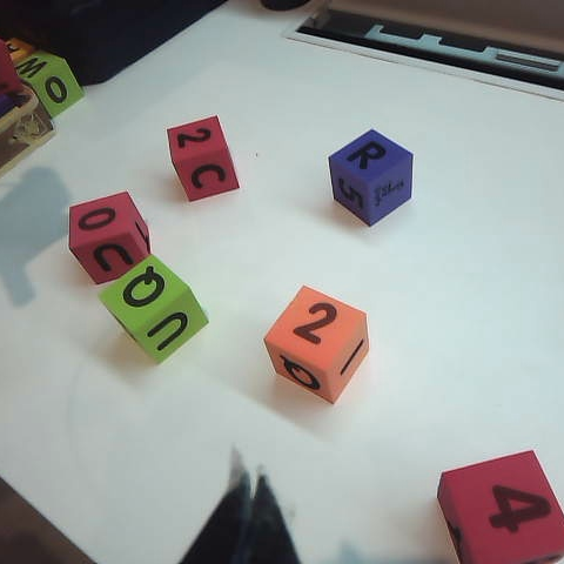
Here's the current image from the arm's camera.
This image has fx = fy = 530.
Which side of the fingers is the orange block at pixel <316, 341> on, and how far over in meters? right by 0.014 m
How much reach is still needed along the approach axis to get level with the lime-green block at pixel <149, 300> in meters? 0.259 m
So how far away from us is the red cube at pixel <199, 152> in this picture in meters? 0.481 m
Give me the side offset to the red cube at pixel <199, 152>, measured from the fingertips. (in meters) left by 0.092 m
Looking at the image, how far left or right of the fingertips is the lime-green block at pixel <149, 300> in meters? left by 0.107 m
